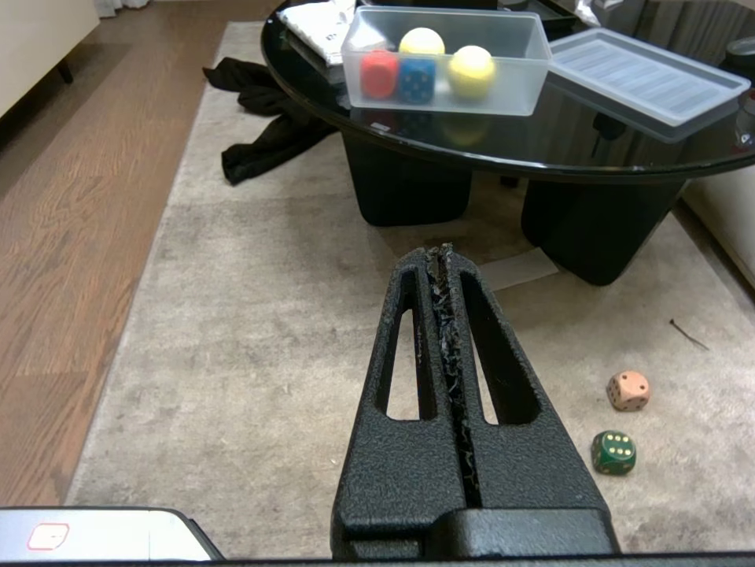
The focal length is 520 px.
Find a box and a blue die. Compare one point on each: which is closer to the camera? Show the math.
Box: pixel (507, 32), depth ≈ 72.5 cm
Blue die: pixel (417, 69), depth ≈ 61.8 cm
Depths: 61.8 < 72.5
Closer to the camera: blue die
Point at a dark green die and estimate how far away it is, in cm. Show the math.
Location: (613, 450)
Opposite edges: (591, 452), (635, 452)
Span in the image = 635 - 591 = 44 px
Physical span ≈ 5.8 cm
Depth = focal length · physical span / span in the image = 520 · 5.8 / 44 = 68.5 cm
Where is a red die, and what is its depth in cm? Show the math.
Location: (378, 65)
Opposite edges: (379, 50), (379, 98)
Span in the image = 98 - 50 = 48 px
Physical span ≈ 5.6 cm
Depth = focal length · physical span / span in the image = 520 · 5.6 / 48 = 60.7 cm
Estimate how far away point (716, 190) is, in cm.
110.1
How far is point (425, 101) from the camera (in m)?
0.65
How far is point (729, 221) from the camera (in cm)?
105.4
